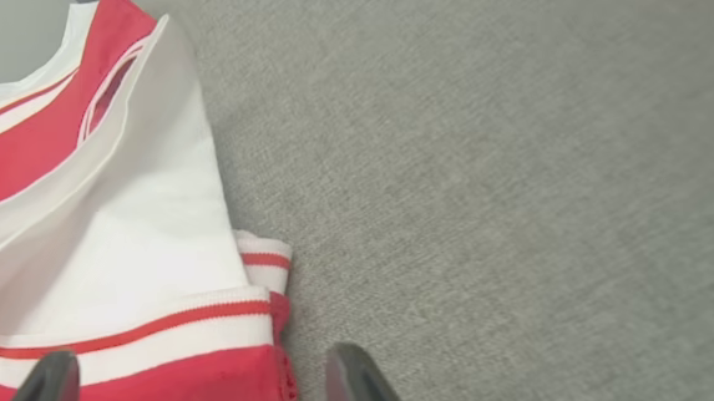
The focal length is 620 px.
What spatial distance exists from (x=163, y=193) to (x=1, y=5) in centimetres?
54.2

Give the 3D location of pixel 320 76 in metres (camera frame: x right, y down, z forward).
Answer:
(-0.013, -0.039, 0.209)

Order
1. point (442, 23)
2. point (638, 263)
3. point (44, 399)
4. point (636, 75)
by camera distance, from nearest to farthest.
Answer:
point (44, 399), point (638, 263), point (636, 75), point (442, 23)

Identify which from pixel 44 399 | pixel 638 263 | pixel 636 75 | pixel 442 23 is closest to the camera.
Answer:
pixel 44 399

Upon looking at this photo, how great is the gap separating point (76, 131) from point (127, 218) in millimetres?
106

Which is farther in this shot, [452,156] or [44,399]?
[452,156]

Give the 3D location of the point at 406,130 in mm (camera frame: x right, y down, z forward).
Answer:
(12, -18, 177)

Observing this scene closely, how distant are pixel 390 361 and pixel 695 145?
0.072m

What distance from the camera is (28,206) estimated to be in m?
0.174

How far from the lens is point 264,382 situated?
5.47 inches

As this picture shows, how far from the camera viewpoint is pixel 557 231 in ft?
0.463

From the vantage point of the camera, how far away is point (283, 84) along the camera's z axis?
0.712ft

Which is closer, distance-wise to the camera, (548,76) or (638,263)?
(638,263)

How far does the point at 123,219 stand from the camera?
0.176 meters

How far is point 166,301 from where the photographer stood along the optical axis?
6.02 inches

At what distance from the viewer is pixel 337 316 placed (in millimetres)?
151

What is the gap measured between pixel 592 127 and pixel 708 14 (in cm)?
3.2

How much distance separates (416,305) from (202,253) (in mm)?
57

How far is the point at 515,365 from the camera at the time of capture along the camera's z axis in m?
0.127

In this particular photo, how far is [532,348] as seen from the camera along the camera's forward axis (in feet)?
0.419

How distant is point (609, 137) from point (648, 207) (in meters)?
0.020

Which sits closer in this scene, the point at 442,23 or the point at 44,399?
the point at 44,399

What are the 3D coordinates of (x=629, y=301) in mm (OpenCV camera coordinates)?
(49, 19, 126)
